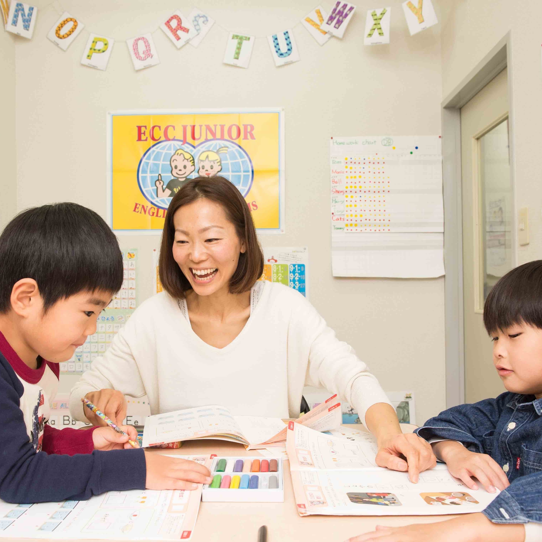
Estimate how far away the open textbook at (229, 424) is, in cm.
104.1
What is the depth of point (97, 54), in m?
2.367
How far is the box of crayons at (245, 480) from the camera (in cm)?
76.8
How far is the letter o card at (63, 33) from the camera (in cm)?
236.9
